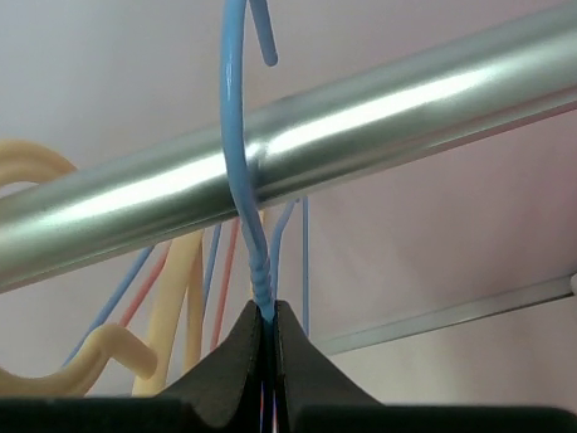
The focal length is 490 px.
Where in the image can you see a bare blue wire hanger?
(234, 134)

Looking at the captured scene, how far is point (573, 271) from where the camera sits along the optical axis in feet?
1.878

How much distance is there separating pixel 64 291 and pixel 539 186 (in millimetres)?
456

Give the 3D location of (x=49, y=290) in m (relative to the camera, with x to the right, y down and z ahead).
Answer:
(-0.228, 0.070, 0.458)

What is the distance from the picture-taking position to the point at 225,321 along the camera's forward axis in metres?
0.542

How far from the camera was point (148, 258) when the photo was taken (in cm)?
45.1

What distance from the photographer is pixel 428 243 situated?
19.37 inches

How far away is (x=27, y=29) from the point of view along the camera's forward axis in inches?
11.09

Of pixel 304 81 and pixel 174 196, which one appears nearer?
pixel 174 196

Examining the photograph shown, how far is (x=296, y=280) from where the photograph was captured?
50.6cm

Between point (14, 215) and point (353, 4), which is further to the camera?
point (353, 4)

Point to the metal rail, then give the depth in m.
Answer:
(371, 115), 0.105 m

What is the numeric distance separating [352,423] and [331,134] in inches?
3.16

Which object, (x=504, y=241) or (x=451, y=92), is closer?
(x=451, y=92)

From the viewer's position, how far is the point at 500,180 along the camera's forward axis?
439mm

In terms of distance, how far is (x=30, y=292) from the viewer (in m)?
0.458

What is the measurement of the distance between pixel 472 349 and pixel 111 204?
0.539m

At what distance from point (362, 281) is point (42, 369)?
39.1 centimetres

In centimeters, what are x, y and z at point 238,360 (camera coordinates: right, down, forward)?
(-1.0, 2.9, 9.6)
